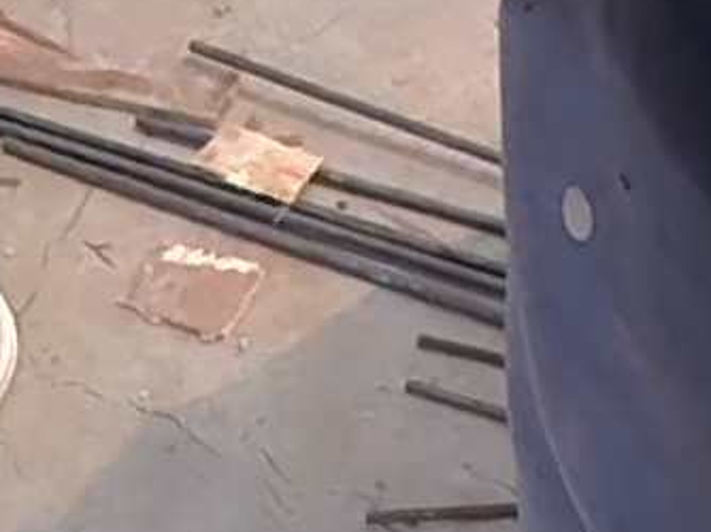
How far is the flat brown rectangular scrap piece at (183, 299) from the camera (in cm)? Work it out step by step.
Endpoints: (137, 269), (249, 308)
Actual span ≈ 7.5 cm
Span in pixels = √((249 - 137)² + (308 - 269)²) = 119 px
Focal length ≈ 1210 px
Depth = focal length × actual span / span in pixels = 1210 × 7.5 / 119 = 76.3 cm
